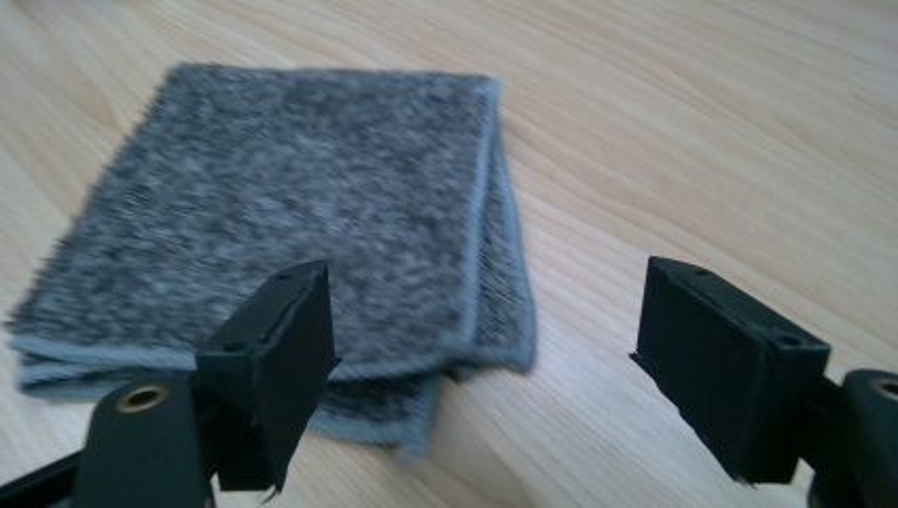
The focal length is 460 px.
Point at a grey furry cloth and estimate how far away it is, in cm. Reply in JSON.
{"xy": [282, 168], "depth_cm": 18.3}
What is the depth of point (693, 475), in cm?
14.1
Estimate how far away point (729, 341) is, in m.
0.070
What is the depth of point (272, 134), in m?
0.194
